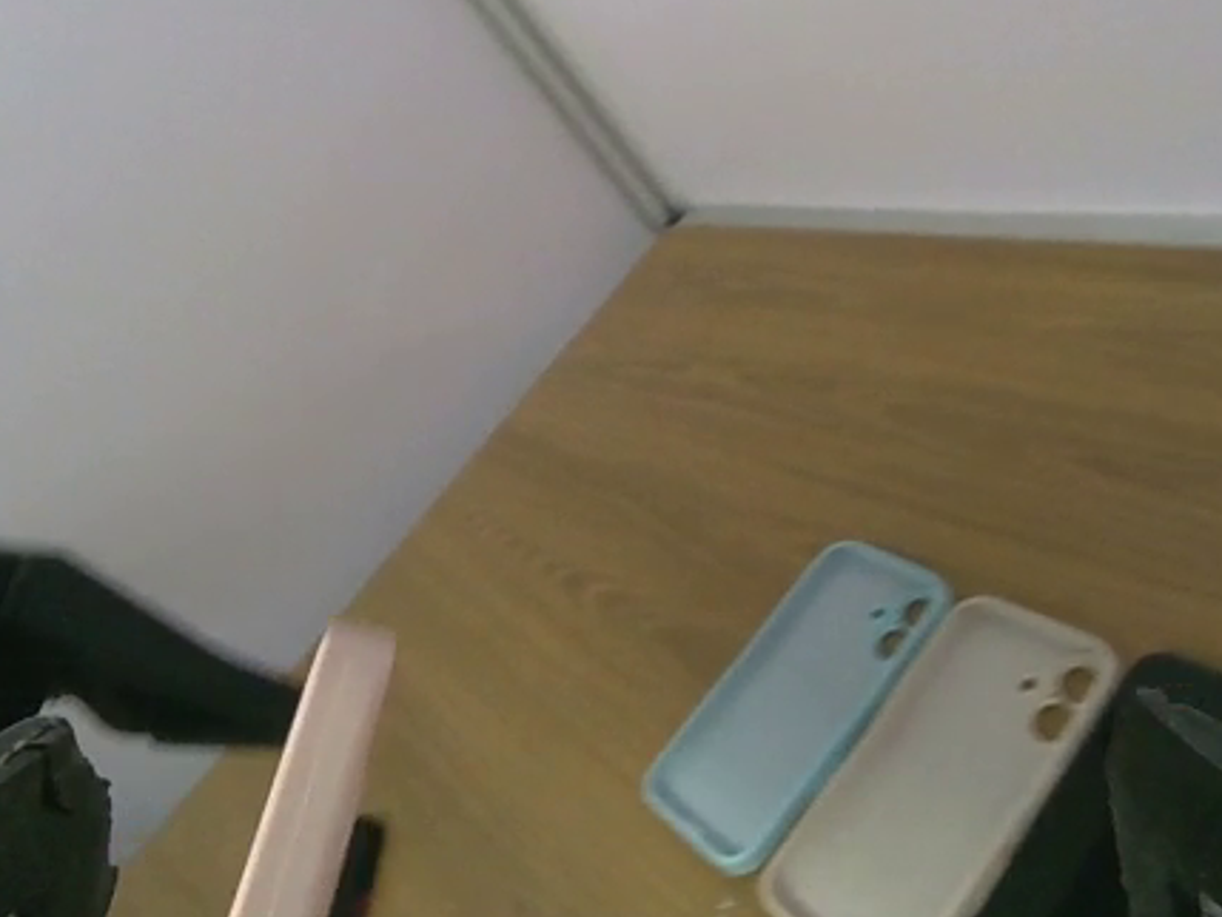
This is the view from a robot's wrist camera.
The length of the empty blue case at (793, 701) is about 154 millimetres.
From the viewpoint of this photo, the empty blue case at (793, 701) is 490 millimetres away.
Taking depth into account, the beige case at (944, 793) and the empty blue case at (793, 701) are 89 millimetres apart.
